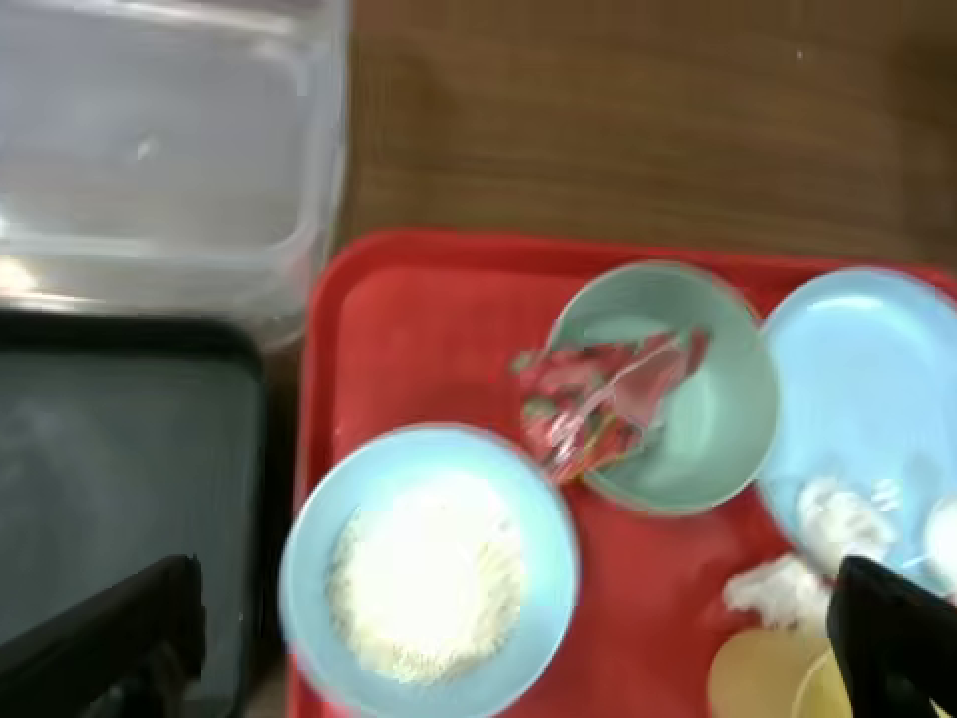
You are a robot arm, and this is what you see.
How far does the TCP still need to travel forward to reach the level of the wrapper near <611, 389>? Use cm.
19.3
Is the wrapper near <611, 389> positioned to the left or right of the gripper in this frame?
right
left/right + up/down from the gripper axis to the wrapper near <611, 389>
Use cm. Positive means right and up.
4.1, -7.2
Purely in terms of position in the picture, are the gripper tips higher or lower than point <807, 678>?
higher
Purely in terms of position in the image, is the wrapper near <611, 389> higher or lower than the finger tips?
higher
